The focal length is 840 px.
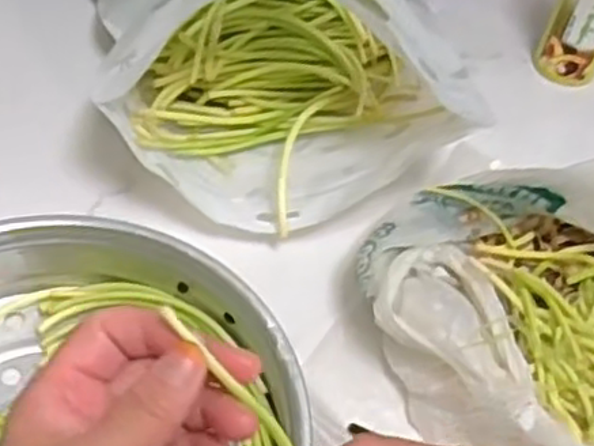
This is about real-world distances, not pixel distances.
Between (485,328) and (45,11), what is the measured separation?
58.3 centimetres

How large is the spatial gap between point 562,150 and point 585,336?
0.992 feet

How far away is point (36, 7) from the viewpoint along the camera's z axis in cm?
83.8

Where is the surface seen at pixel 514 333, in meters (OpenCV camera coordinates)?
(0.127, 0.065, 0.495)

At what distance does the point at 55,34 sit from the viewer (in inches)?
33.70

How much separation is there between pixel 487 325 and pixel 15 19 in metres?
0.575

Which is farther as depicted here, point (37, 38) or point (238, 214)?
point (37, 38)

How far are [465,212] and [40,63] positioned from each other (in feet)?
1.615

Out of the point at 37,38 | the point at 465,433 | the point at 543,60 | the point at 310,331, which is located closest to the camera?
the point at 465,433

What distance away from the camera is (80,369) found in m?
0.293

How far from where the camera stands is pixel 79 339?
29.5 cm

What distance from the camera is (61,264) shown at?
0.516 m

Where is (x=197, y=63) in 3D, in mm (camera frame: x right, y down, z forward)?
(-69, -111, 582)

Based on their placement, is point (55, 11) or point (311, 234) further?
point (55, 11)

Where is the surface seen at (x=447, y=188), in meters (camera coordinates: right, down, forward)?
(0.097, -0.022, 0.549)

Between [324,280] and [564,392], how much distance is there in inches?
6.29

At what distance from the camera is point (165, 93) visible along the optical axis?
582 mm

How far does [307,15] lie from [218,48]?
7.3 centimetres

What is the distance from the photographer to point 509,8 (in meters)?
0.795

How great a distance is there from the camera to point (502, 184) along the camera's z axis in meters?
0.547

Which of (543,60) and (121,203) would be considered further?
(543,60)

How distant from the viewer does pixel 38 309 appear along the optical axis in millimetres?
500

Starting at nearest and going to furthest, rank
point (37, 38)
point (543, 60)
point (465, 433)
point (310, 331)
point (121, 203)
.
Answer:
1. point (465, 433)
2. point (310, 331)
3. point (121, 203)
4. point (543, 60)
5. point (37, 38)
